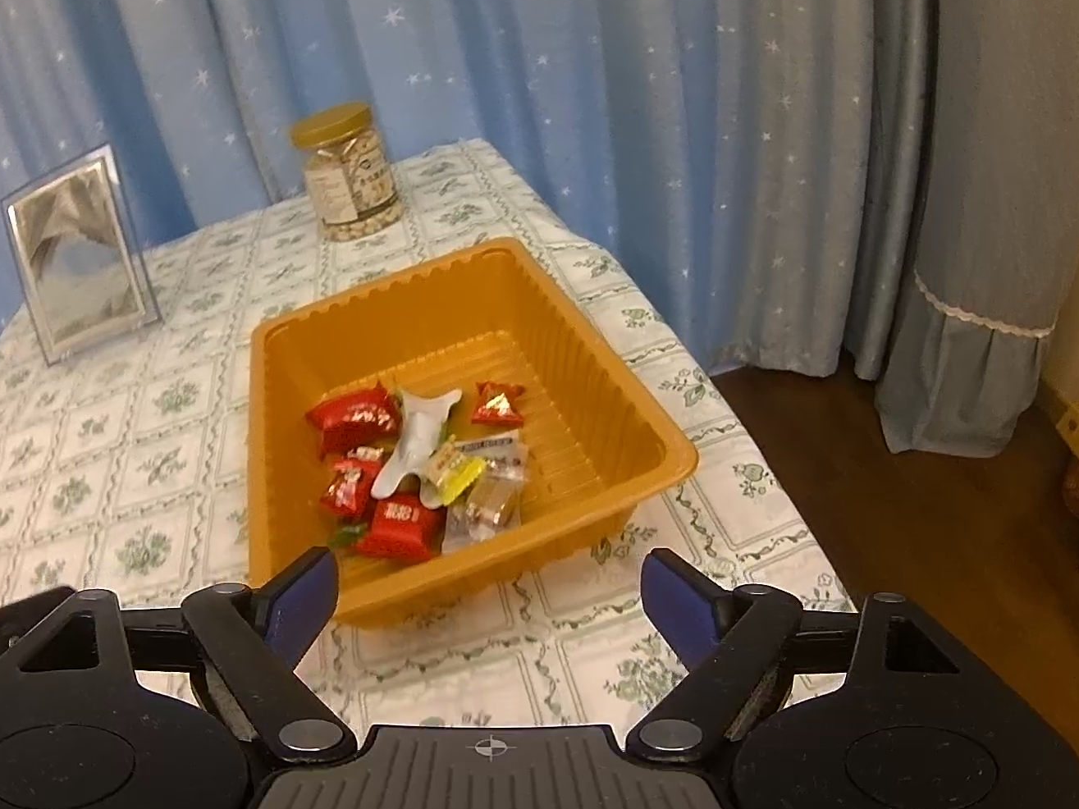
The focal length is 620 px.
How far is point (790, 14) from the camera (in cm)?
86.9
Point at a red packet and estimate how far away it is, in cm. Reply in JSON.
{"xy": [493, 408], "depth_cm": 39.1}
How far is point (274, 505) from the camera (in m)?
0.31
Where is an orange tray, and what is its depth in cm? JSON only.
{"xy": [471, 315], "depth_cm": 47.2}
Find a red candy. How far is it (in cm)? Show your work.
Location: (366, 415)
Opposite edges: (320, 431), (395, 406)
Apparent size = √((395 − 320)² + (431 − 406)²) = 79 px
True size ≈ 5.2 cm
Depth = focal length × true size ÷ apparent size = 620 × 5.2 ÷ 79 = 40.8 cm
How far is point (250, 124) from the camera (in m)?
0.79
